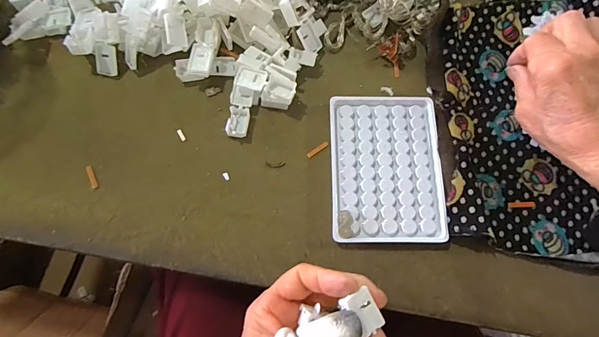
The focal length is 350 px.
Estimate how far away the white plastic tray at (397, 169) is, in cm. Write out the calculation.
Opposite edges: (389, 97), (389, 243)
Physical size ~ 12.8 cm
Size in pixels = 243 - 97 = 146 px
Depth = focal length * physical size / size in pixels = 350 * 12.8 / 146 = 30.7 cm
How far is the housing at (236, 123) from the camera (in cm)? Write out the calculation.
Opposite edges: (240, 107), (235, 137)
Physical size ~ 2.9 cm
Size in pixels = sqrt((240 - 235)**2 + (137 - 107)**2) = 30 px
Depth = focal length * physical size / size in pixels = 350 * 2.9 / 30 = 33.8 cm
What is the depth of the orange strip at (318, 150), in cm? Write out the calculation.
Opposite edges: (306, 157), (328, 142)
Physical size ~ 2.4 cm
Size in pixels = sqrt((328 - 306)**2 + (157 - 142)**2) = 27 px
Depth = focal length * physical size / size in pixels = 350 * 2.4 / 27 = 31.1 cm
